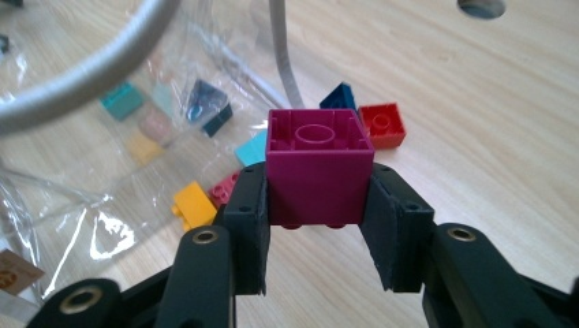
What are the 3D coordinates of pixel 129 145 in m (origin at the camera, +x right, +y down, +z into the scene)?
(-0.143, -0.017, 0.264)

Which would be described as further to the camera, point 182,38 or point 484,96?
point 182,38

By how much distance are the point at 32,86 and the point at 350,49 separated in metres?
0.330

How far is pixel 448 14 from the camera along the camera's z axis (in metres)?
0.319

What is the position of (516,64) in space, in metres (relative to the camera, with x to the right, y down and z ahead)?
(0.218, -0.095, 0.282)

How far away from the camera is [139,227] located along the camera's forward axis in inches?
8.98

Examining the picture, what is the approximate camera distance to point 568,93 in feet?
0.865

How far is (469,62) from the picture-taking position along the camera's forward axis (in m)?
0.286

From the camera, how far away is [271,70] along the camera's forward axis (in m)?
0.296

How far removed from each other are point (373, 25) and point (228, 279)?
0.329 m

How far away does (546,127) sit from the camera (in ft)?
0.817

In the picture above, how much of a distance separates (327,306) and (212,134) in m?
0.166

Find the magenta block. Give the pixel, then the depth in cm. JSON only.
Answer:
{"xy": [318, 167], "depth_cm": 8.9}

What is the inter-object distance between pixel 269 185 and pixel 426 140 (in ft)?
0.659

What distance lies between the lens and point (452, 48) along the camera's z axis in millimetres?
296

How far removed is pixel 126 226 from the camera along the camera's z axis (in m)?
0.229

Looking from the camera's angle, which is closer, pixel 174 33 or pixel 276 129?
pixel 276 129

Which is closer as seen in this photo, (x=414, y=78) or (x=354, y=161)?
(x=354, y=161)
